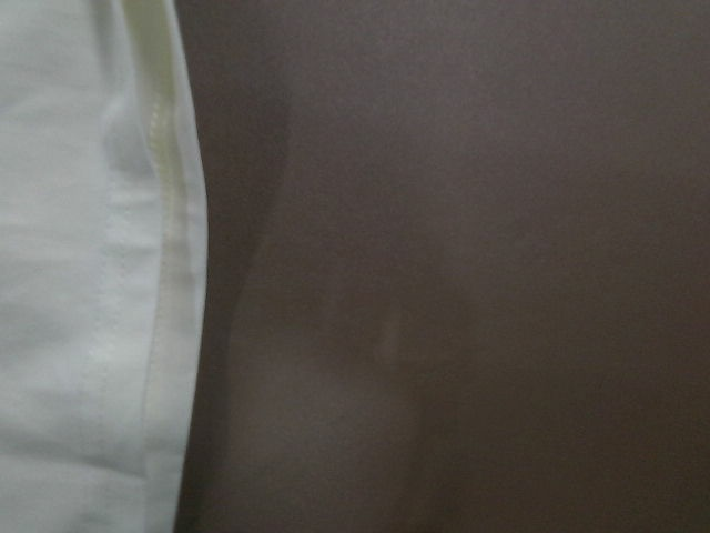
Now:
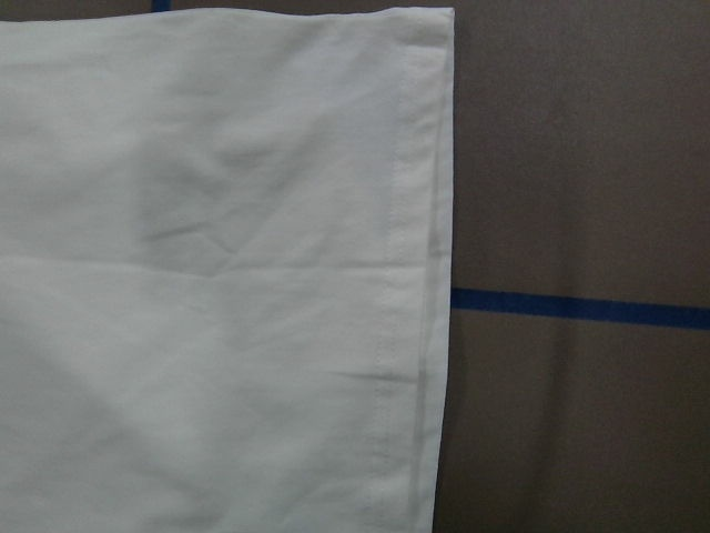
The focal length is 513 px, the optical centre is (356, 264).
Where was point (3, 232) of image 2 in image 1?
out of view
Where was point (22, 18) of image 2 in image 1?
out of view
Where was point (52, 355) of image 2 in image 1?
out of view
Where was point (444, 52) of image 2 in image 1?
out of view
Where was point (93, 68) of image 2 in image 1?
out of view
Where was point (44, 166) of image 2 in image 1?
out of view
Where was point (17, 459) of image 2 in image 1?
out of view
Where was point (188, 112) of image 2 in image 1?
out of view
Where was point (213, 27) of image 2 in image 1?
out of view
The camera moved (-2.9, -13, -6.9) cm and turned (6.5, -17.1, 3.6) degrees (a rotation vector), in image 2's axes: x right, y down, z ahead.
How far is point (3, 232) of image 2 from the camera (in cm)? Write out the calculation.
Match in image 1: out of view, so can't triangulate
Depth ≈ 26.7 cm
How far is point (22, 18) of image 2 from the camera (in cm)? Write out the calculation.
Match in image 1: out of view, so can't triangulate
Depth ≈ 27.8 cm
